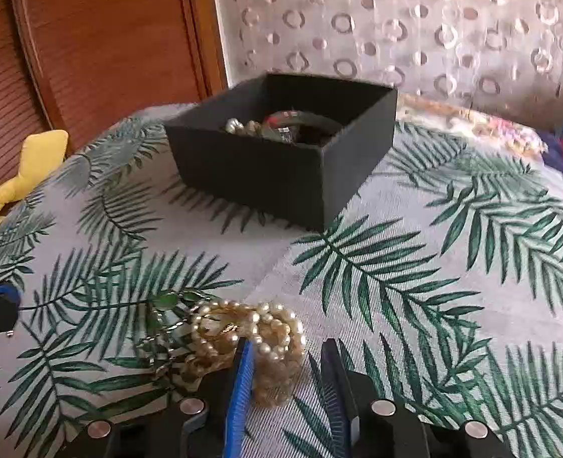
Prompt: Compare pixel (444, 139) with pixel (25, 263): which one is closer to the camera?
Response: pixel (25, 263)

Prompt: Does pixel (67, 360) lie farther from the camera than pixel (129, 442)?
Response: Yes

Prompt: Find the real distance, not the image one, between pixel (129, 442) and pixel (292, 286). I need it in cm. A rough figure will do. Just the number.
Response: 11

